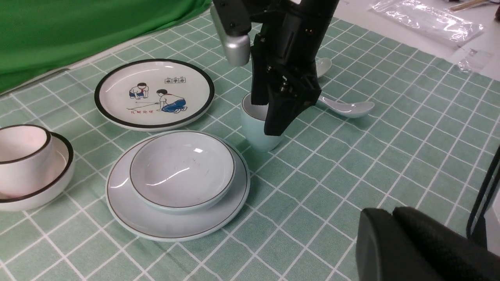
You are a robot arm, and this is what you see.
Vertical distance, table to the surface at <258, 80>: 5.7 inches
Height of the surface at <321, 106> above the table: 0.0 inches
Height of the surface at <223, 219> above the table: 0.6 inches
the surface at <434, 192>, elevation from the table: 0.0 inches
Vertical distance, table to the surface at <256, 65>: 6.5 inches
